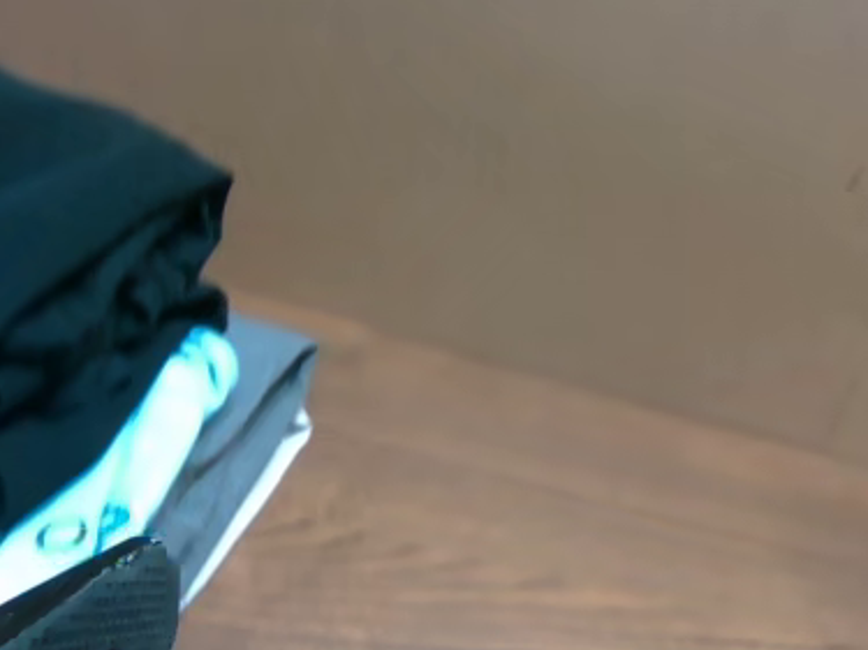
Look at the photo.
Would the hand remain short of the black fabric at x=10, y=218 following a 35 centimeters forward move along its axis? no
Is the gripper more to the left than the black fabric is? no
